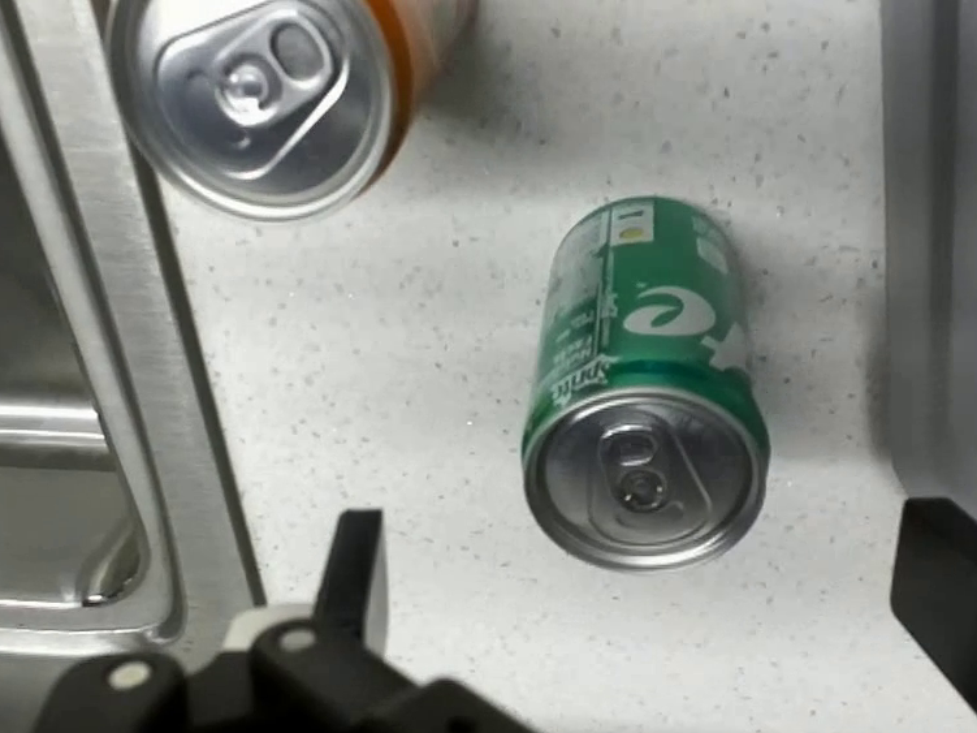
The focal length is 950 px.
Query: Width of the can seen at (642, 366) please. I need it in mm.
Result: 49 millimeters
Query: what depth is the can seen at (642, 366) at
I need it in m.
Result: 0.206 meters
